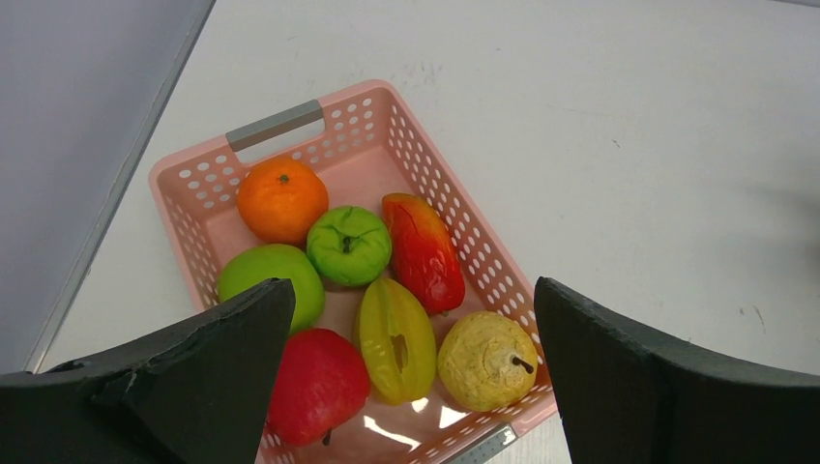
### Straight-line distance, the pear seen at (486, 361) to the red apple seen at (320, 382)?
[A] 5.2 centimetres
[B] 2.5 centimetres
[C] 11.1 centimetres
[C]

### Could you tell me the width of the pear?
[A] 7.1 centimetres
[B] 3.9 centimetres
[A]

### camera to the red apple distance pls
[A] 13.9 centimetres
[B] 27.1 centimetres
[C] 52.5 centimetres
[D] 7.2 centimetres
[B]

